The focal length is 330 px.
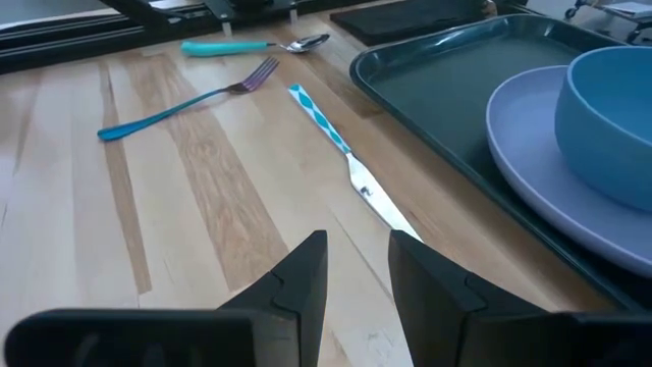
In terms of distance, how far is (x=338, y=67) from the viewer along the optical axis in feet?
1.349

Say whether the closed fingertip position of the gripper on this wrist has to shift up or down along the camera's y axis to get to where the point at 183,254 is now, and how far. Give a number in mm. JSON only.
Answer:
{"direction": "down", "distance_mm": 28}

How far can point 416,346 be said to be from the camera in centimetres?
8.3

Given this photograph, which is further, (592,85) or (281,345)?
(592,85)

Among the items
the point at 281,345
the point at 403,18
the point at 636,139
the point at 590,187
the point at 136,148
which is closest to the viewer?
the point at 281,345

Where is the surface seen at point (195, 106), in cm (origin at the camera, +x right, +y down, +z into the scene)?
(-14.1, -8.4, 35.0)

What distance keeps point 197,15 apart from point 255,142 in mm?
279

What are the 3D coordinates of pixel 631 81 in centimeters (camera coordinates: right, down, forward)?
(25.0, -8.6, 27.0)

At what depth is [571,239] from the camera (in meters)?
0.216

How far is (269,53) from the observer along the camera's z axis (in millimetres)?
436

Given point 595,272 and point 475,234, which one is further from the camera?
point 475,234

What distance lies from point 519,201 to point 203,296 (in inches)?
8.95

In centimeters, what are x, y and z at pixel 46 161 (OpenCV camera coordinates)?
(-25.0, -2.2, 29.1)

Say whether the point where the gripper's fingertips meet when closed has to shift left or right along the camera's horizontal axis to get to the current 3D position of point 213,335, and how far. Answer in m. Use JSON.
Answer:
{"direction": "left", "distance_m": 0.023}

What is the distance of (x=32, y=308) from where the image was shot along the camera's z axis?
0.200 m

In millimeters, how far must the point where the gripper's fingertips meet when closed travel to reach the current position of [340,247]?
125

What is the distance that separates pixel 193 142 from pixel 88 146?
0.319 ft

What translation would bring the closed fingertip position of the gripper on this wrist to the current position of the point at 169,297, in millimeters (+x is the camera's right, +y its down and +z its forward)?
(-109, 51, 97)

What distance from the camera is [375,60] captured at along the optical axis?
0.393 m

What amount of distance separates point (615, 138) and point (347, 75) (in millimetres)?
269

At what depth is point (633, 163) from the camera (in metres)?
0.200

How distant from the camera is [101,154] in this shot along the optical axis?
29.8 cm

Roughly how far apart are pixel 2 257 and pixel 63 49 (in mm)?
308

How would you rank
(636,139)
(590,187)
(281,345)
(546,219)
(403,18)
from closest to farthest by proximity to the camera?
1. (281,345)
2. (636,139)
3. (546,219)
4. (590,187)
5. (403,18)

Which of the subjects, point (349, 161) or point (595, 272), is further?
point (349, 161)

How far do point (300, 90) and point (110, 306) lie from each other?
0.837 feet

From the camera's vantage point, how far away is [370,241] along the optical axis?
9.29 inches
